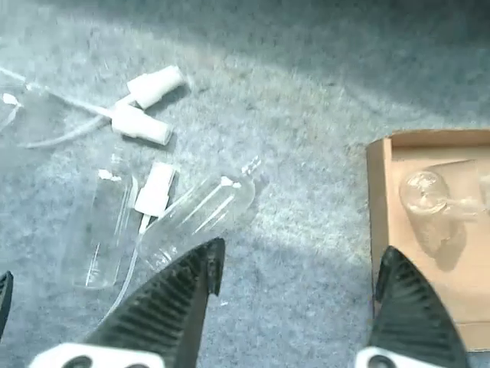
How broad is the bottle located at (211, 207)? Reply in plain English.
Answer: Somewhere near 44 millimeters.
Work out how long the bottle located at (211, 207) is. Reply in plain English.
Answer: I make the bottle located at (211, 207) about 110 millimeters.
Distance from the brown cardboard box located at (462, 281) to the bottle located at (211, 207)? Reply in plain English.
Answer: Roughly 211 millimeters.
